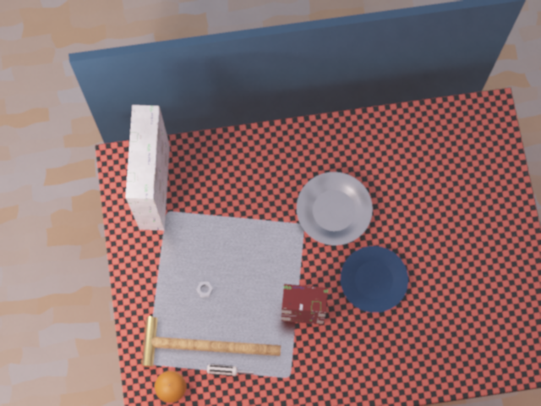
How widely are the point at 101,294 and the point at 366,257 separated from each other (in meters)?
0.940

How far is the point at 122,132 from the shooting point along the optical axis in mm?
3104

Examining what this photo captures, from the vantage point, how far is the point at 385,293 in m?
2.717

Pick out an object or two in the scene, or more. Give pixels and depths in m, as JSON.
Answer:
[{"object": "plate", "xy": [374, 279], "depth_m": 2.725}, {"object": "hammer", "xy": [197, 344], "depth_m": 2.663}]

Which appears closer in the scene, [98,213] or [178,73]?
[178,73]

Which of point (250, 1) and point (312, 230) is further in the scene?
point (250, 1)

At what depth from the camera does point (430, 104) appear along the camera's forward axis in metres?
2.842

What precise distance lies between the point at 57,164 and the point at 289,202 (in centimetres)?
94.9

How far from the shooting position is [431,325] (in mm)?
2701

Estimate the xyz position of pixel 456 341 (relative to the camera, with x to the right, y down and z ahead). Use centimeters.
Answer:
(42.0, 31.3, 269.2)

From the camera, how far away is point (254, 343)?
2.669m

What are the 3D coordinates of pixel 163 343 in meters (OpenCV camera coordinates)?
(-0.240, 0.315, 2.664)

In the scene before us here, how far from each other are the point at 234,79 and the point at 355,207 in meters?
0.428

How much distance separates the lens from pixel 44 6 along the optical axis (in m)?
3.582

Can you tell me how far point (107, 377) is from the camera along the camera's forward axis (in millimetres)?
3287

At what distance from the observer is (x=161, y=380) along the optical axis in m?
2.609

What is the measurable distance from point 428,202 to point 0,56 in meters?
1.464
